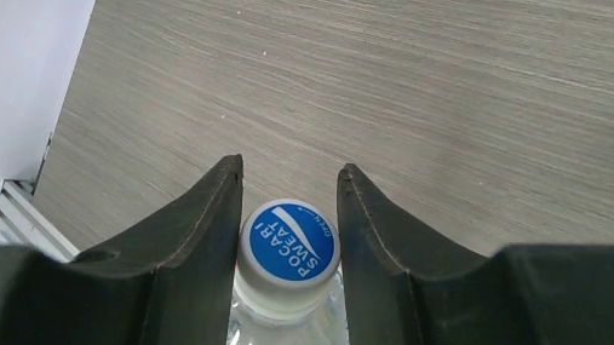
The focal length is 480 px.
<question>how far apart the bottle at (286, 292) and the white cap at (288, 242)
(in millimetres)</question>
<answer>13</answer>
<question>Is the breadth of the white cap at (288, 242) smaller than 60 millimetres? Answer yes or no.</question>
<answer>Yes</answer>
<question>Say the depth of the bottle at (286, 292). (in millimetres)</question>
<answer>123</answer>
